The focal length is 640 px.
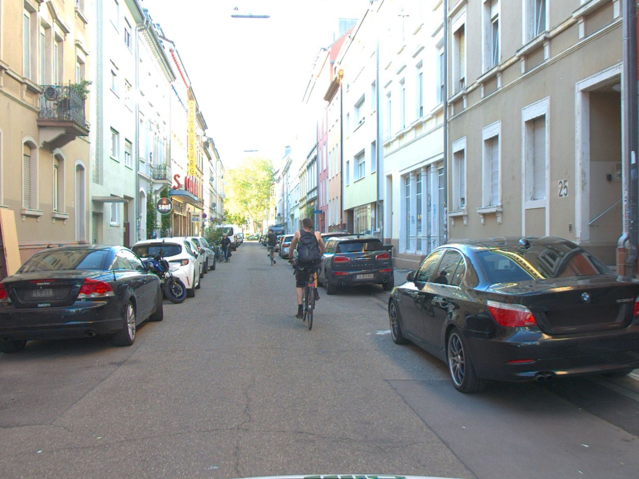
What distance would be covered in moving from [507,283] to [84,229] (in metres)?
19.8

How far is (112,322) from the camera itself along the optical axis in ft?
28.0

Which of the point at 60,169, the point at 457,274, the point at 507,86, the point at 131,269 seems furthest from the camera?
the point at 60,169

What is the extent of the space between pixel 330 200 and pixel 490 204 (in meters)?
31.7

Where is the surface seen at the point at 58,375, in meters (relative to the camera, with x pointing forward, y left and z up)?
(7.24, 2.93, -1.46)

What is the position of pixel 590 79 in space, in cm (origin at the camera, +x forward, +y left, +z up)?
(1145, -484, 272)

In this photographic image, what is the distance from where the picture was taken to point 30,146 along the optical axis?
58.0 feet

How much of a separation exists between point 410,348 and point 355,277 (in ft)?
24.1

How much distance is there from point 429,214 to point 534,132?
8.89 metres

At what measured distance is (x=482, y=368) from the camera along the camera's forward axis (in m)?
6.15

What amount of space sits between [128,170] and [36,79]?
13.5 metres

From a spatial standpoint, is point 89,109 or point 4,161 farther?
point 89,109

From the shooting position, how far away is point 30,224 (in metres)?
17.2

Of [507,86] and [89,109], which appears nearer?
[507,86]

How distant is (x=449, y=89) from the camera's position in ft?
65.1

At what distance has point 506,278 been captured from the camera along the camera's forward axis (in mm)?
6148

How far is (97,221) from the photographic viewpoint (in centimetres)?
2577

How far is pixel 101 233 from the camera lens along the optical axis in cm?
2600

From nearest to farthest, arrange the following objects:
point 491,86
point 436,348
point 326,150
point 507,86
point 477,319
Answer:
point 477,319 < point 436,348 < point 507,86 < point 491,86 < point 326,150

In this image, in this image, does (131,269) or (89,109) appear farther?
(89,109)

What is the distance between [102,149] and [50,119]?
25.4ft

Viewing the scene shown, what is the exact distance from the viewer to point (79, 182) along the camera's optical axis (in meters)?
23.1

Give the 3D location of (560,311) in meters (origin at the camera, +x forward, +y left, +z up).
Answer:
(5.71, -2.13, -0.61)
